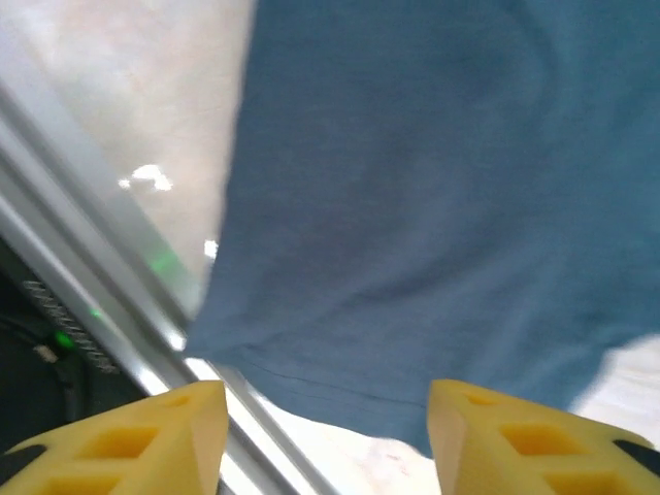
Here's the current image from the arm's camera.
Between saying the t-shirt at (433,206) is on the photo's right and saying it is on the photo's left, which is the mistake, the first or the second? the second
If I poke the rail at (103,299) on its left side, will it slide toward the centre of the photo? yes
